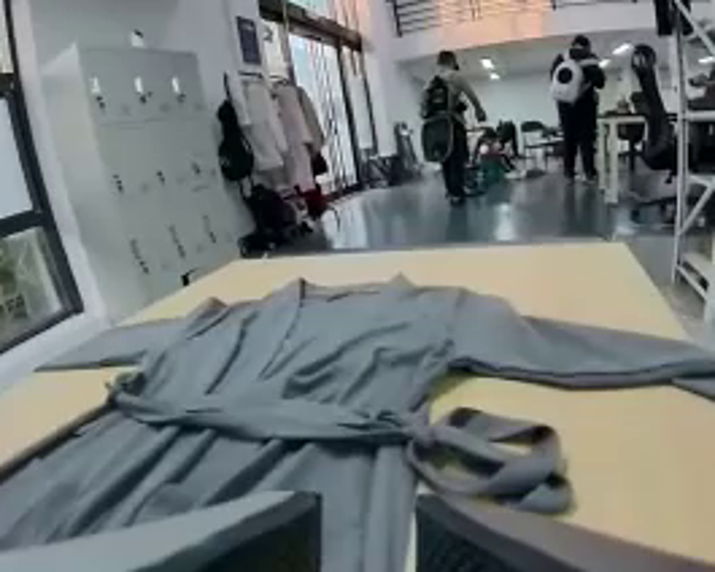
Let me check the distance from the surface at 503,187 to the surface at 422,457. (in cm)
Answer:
476.2 centimeters
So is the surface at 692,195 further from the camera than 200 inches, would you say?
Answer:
No
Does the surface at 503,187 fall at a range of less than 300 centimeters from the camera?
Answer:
No
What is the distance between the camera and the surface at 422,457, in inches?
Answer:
11.9 inches
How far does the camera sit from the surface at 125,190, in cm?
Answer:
200.4 centimeters
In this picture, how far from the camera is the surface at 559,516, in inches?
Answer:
9.5 inches
